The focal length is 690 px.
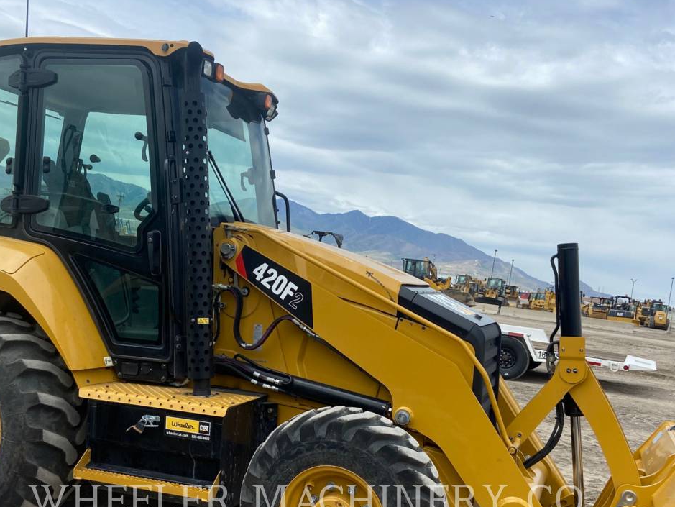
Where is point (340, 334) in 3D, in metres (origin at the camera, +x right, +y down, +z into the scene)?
(0.01, 0.46, 3.92)

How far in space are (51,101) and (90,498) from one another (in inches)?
106

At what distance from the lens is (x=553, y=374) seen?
4.01 m

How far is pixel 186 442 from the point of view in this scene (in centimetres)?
375

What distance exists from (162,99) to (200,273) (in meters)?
1.05

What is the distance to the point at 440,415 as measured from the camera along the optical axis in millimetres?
3657

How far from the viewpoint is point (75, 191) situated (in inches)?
168

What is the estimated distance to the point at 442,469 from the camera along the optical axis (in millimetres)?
3697

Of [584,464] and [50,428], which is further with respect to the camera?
[584,464]

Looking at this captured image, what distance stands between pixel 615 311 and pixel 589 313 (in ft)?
6.04

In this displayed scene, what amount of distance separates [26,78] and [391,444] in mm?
3134

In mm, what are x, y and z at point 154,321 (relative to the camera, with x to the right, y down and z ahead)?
(-1094, 409, 4074)

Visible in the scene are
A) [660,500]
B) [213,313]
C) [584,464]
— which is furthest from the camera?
[584,464]

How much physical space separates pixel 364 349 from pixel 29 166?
2.39 m

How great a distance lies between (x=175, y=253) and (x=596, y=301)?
161ft

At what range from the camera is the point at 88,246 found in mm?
4173

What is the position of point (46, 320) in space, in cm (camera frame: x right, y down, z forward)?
(-166, 38, 385)

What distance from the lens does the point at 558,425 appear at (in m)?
4.14

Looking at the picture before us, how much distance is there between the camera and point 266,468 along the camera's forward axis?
11.5 feet

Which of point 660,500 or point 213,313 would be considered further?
point 213,313

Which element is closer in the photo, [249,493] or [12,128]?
[249,493]

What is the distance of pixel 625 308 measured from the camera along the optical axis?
48.7 metres

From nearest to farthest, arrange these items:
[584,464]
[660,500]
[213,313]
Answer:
[660,500]
[213,313]
[584,464]
